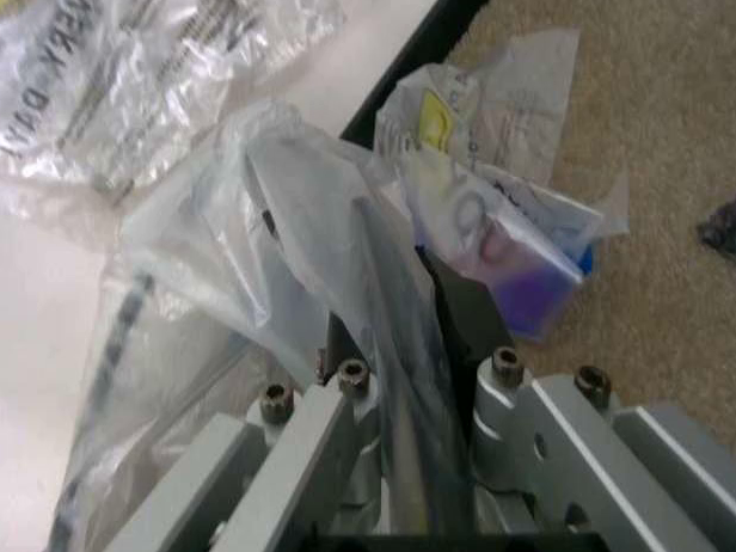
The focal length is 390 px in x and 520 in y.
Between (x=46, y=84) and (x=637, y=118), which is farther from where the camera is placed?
(x=637, y=118)

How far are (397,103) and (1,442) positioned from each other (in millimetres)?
621

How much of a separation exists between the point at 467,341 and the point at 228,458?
0.197 ft

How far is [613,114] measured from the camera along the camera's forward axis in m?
0.343

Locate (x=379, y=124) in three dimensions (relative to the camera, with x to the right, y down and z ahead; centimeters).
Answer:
(1.2, -12.0, 41.1)

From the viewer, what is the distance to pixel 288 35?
270mm

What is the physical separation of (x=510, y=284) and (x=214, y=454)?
28.3 centimetres

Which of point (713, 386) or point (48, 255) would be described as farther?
point (48, 255)

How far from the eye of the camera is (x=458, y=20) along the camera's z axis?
44.3 centimetres

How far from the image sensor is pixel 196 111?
1.032 feet

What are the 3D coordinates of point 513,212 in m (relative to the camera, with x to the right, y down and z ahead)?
(0.114, -0.038, 0.308)

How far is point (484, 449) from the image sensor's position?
3.73 inches

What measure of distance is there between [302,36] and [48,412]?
0.551 meters

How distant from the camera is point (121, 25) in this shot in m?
0.275

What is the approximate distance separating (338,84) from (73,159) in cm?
26.1

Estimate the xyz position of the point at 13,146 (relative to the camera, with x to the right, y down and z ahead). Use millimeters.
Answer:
(-282, -77, 299)

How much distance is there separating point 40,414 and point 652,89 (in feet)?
2.524

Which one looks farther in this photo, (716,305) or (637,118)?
(637,118)

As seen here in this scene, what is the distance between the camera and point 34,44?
0.888ft

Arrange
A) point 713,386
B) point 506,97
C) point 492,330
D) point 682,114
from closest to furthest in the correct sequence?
point 492,330
point 713,386
point 682,114
point 506,97

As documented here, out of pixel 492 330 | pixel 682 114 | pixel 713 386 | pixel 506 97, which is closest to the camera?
pixel 492 330

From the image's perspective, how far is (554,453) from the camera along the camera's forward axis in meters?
0.074

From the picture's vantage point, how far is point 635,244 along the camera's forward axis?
31.2cm
